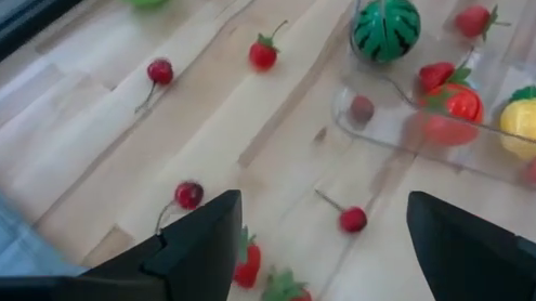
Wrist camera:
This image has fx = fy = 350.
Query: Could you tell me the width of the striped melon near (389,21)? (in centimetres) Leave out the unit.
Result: 5.7
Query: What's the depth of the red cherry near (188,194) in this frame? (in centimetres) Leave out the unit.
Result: 27.3
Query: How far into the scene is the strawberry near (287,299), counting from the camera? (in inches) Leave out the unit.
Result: 9.8
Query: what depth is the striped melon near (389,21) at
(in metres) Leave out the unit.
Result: 0.311
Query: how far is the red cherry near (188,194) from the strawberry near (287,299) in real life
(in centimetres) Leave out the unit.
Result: 10.8
